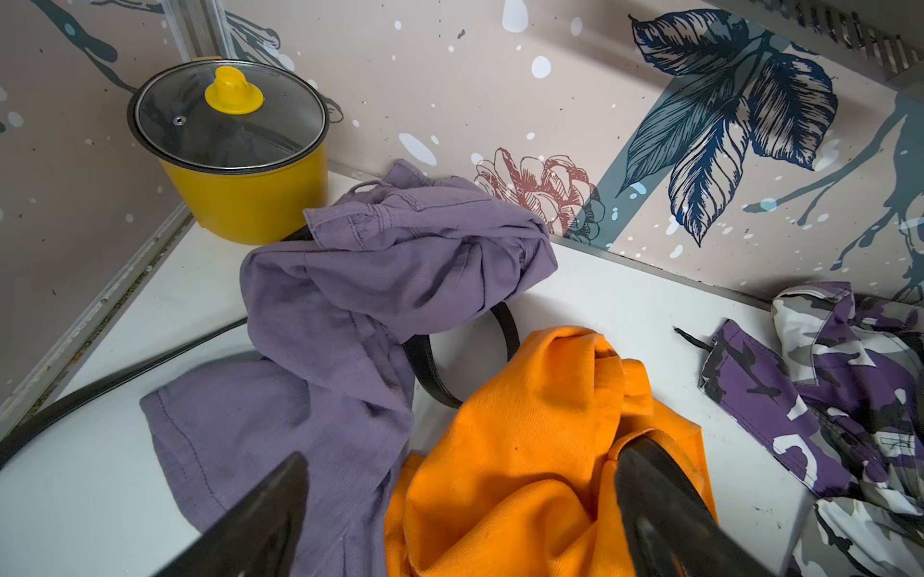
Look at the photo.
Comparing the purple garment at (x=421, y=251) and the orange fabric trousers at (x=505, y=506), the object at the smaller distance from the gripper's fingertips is the orange fabric trousers.
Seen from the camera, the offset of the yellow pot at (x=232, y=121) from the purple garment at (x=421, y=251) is 7.2 inches to the left, 4.7 inches up and 0.3 inches back.
